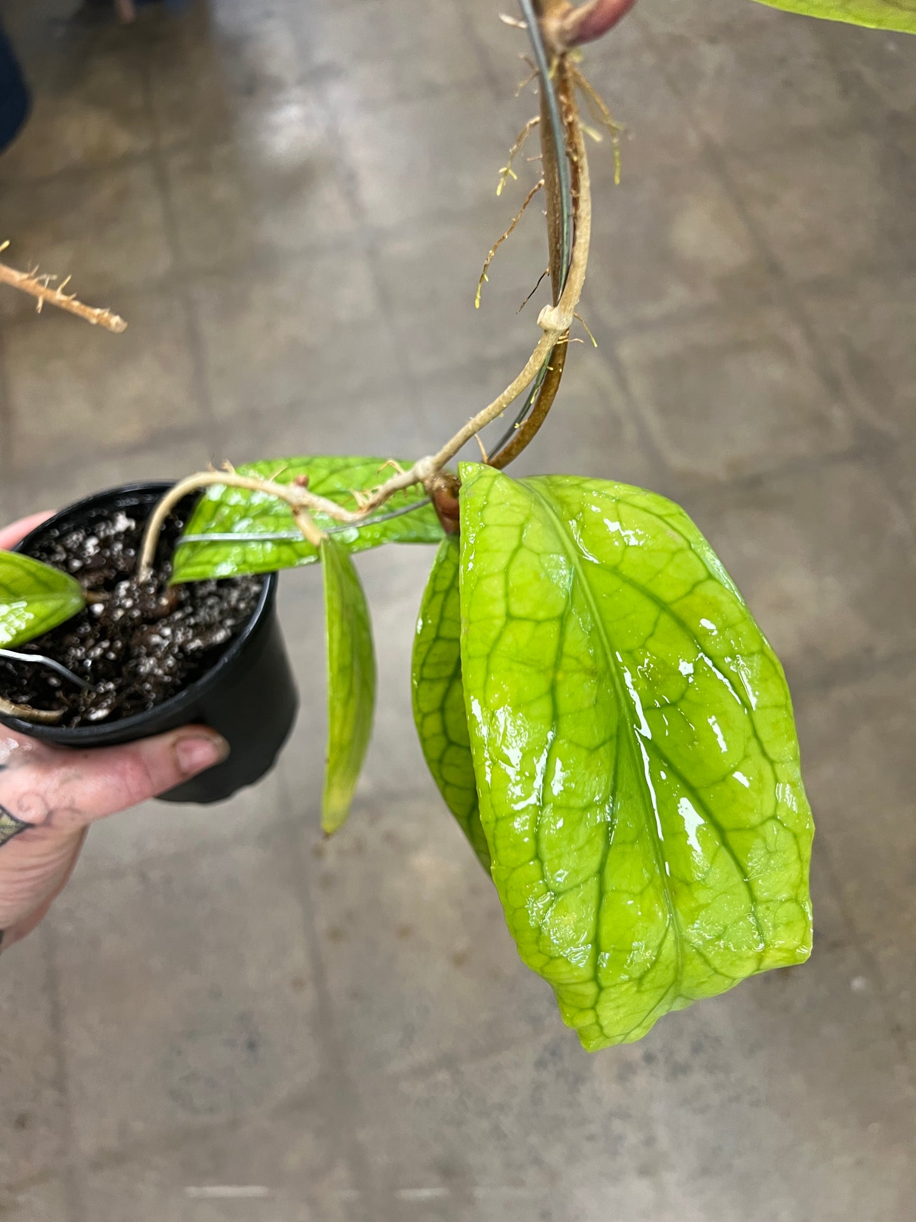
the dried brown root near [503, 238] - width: 0.2 cm.
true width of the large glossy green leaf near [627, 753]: 9.6 cm.
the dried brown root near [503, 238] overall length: 4.2 cm.
